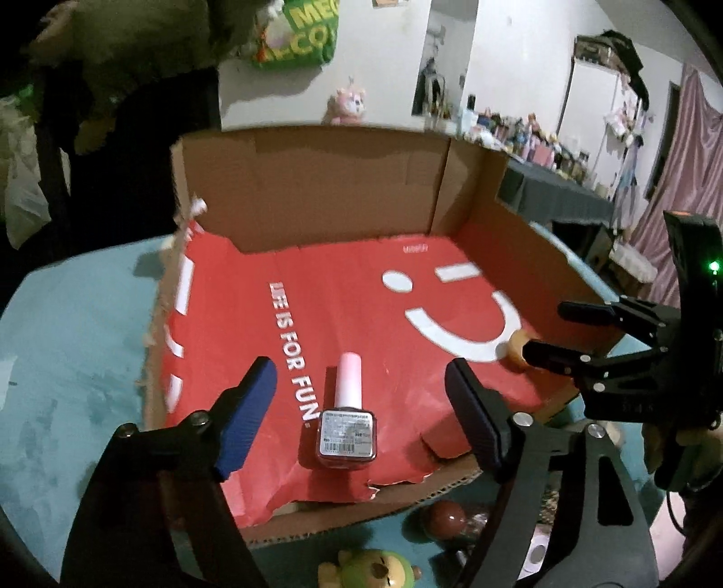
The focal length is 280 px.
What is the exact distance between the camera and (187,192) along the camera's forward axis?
209mm

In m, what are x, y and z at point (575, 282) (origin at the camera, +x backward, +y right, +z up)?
(-0.225, 0.224, 0.007)

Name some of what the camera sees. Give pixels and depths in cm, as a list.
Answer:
- cardboard box (316, 194): 27.3 cm

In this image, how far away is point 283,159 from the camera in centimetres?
23.6

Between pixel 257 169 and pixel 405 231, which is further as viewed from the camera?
pixel 405 231

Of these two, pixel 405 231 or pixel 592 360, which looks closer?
pixel 592 360

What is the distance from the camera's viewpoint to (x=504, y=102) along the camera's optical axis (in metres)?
1.245

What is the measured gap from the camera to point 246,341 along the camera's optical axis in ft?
0.651

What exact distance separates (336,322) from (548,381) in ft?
0.665

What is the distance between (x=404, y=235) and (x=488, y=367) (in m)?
0.197

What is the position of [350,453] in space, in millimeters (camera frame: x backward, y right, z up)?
(-133, -4, -90)

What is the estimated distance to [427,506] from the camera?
12.2 cm

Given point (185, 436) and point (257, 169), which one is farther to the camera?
point (257, 169)

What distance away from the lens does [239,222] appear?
0.259 metres

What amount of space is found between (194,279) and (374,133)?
0.215 m

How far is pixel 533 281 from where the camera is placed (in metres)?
0.278

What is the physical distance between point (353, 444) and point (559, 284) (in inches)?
10.30

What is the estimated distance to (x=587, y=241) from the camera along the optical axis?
4.558 ft
